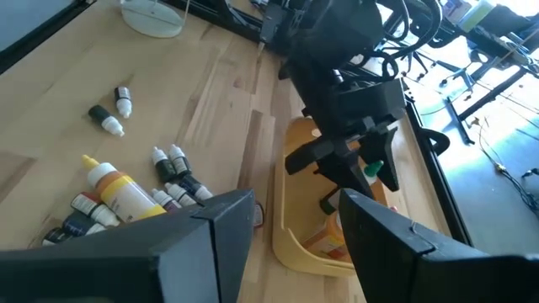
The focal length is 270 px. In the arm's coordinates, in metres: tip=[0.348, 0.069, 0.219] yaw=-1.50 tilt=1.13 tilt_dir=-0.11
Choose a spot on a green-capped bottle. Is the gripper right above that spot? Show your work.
Green-capped bottle: at (372, 169)
Going straight down, the gripper lands: below the image
Error right in the image ≈ 0.172 m
Error up in the image ≈ 0.159 m
Image right, in the arm's axes = (cos(yaw), sin(yaw)) = (cos(-1.50), sin(-1.50)) = (0.071, -0.997)
Image up, in the arm's axes = (-sin(yaw), cos(yaw)) = (0.997, 0.071)
Move = error right × image right + error up × image up = 0.172 × (0.071, -0.997) + 0.159 × (0.997, 0.071) = (0.171, -0.160) m
Target = tip + move = (0.348, 0.069) + (0.171, -0.160) = (0.519, -0.091) m
Length of the move = √(0.171² + (-0.160)²) = 0.234 m
Lined up (within 0.02 m)? 0.234 ≥ 0.02, so no
